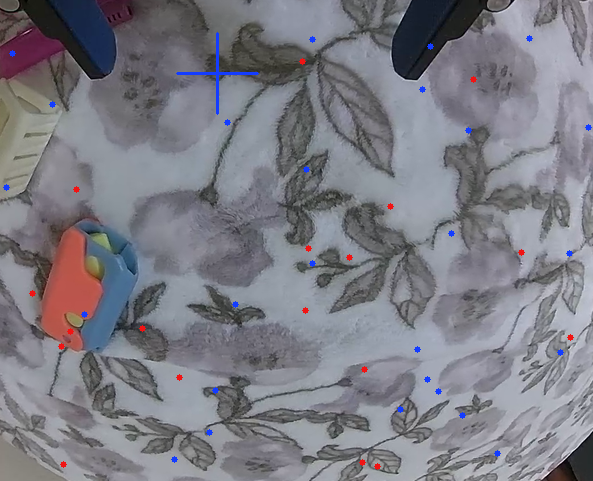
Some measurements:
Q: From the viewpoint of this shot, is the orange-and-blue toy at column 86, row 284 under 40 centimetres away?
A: yep
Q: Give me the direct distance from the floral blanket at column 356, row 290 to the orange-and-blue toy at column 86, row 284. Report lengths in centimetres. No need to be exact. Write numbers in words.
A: thirteen centimetres
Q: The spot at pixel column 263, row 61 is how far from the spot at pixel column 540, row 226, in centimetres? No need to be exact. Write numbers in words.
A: eighteen centimetres
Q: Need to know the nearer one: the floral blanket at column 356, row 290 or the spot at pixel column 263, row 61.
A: the spot at pixel column 263, row 61
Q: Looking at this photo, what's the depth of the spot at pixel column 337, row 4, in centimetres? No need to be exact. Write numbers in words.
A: thirteen centimetres
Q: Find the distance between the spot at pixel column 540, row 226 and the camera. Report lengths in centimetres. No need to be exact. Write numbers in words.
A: eighteen centimetres
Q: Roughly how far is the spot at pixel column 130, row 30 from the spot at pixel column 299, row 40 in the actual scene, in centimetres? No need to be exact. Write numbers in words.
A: eight centimetres
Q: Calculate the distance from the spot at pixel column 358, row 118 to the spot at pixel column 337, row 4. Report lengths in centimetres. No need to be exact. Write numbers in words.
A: five centimetres
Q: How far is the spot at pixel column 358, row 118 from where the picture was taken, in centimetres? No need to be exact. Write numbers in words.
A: fifteen centimetres
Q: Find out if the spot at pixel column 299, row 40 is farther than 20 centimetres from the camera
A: nope
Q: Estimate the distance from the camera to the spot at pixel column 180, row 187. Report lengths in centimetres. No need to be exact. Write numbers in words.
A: fifteen centimetres
